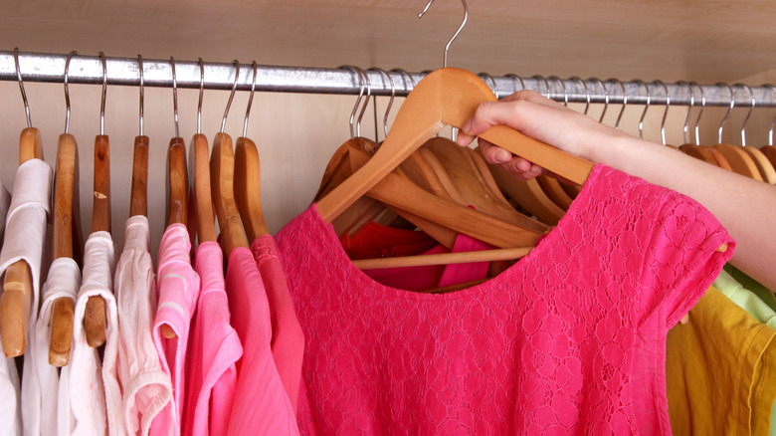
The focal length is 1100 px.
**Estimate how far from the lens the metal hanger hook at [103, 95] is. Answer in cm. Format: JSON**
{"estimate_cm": 77.8}

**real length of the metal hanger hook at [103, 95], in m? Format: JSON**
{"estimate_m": 0.058}

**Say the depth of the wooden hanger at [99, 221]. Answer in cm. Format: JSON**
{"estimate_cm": 69.6}

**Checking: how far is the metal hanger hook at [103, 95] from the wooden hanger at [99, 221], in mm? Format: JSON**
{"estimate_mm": 123}

